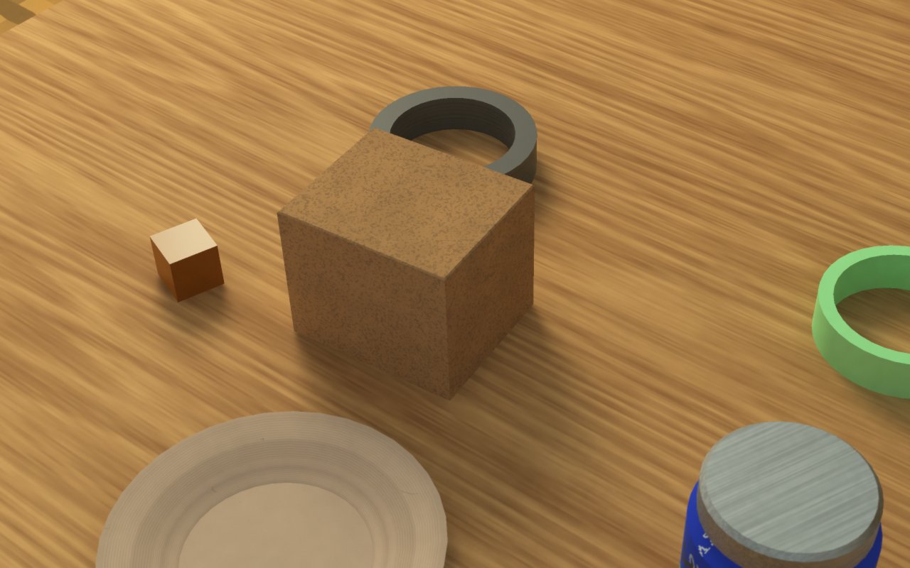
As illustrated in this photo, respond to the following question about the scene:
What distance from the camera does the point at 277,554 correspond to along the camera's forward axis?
0.64m

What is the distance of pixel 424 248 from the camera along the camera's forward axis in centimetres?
67.4

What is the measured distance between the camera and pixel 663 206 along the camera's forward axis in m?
0.82

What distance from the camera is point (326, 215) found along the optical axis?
27.36 inches

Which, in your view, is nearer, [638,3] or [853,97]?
[853,97]

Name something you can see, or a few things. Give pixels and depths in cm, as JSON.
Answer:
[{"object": "block", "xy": [187, 260], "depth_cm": 76.1}]

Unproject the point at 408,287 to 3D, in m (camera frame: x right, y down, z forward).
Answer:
(-0.022, 0.002, 0.676)

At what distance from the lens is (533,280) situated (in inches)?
29.62

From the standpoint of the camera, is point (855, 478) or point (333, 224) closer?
point (855, 478)

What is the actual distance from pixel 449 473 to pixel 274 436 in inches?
3.42

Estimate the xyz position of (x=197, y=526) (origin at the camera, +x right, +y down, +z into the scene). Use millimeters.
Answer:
(-120, 113, 653)

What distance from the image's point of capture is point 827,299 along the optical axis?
2.384 ft

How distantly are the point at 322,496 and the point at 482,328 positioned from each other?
12.1cm

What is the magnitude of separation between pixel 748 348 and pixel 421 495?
0.20 meters

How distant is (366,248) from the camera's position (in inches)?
26.62

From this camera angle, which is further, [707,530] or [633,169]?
[633,169]

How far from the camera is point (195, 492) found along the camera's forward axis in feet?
2.17

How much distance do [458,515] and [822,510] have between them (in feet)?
0.76
